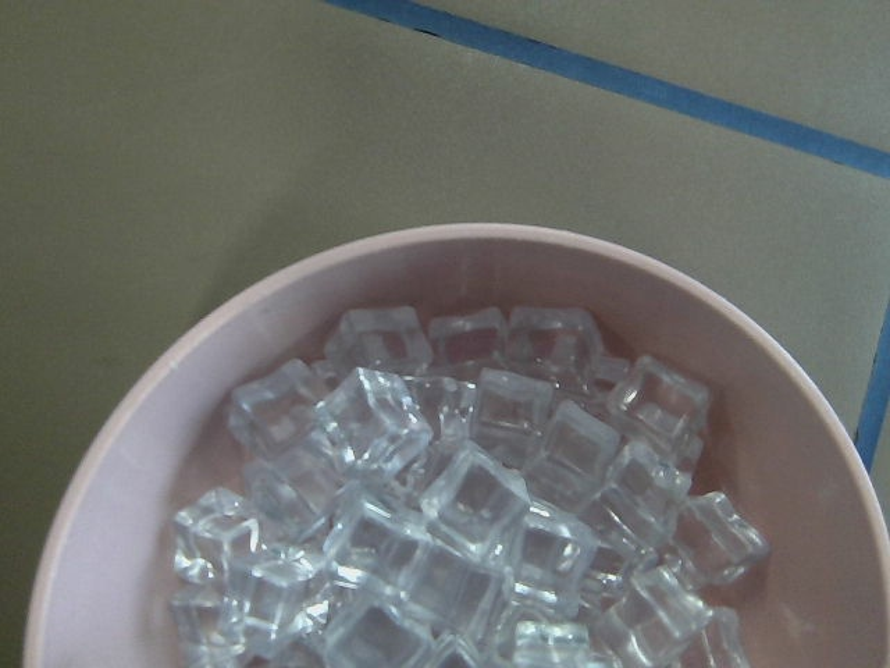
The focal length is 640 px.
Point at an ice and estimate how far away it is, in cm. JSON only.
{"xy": [511, 409], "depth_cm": 19.3}
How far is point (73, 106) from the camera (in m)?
0.234
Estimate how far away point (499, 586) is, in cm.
18.5
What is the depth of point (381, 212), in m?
0.242
